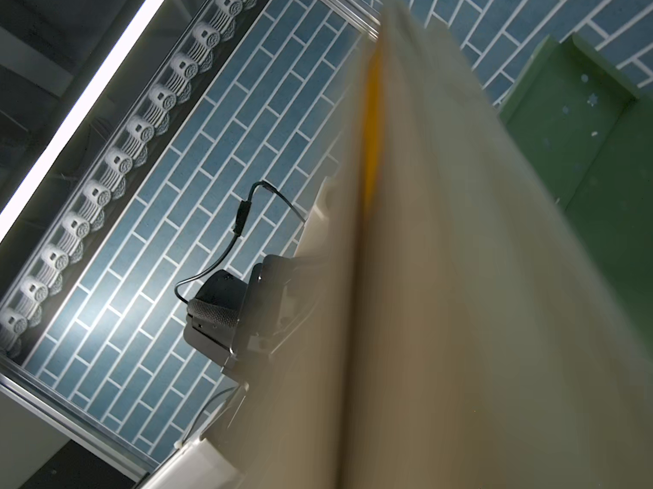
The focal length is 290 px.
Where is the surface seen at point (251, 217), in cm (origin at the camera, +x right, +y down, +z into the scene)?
(-15.9, -5.4, 65.3)

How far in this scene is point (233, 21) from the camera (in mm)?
667

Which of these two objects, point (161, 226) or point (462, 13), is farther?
point (161, 226)

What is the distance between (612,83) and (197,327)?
370 mm

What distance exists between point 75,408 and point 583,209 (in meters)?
0.93

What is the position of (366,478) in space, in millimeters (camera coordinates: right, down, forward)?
(13, 68, 87)

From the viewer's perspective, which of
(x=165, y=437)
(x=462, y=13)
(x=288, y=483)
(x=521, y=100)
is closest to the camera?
(x=288, y=483)

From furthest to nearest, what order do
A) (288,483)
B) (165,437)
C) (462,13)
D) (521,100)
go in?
(165,437), (462,13), (521,100), (288,483)

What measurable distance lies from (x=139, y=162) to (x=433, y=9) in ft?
2.14

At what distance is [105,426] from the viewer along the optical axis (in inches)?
25.89

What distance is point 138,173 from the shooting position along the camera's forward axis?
0.66 m

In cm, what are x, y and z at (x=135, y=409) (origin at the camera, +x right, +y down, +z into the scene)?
(-41.3, 33.8, 65.5)

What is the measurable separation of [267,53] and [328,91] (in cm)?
15.3

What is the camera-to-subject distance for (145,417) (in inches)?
25.75

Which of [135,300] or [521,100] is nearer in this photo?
[521,100]

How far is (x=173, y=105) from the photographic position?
0.67 meters

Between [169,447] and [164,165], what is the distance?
575 mm

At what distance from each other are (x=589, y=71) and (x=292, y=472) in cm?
31.7

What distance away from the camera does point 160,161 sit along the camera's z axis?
0.66m

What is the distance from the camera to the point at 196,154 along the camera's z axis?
66.1 centimetres

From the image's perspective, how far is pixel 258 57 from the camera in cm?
66.5

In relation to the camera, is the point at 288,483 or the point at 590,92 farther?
the point at 590,92

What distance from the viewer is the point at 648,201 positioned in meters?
0.21
